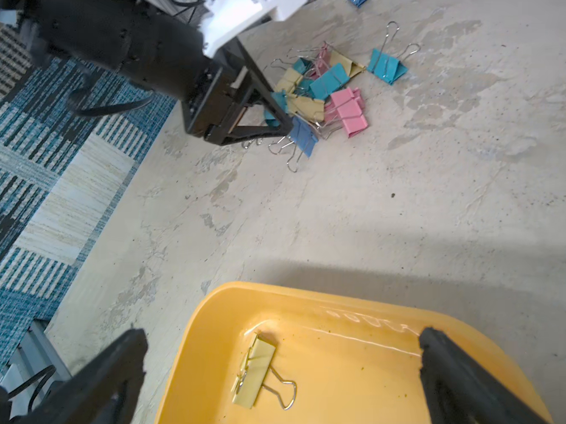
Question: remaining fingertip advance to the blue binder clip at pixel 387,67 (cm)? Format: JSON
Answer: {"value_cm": 30.9}

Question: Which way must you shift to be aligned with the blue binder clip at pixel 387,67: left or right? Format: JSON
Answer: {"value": "right"}

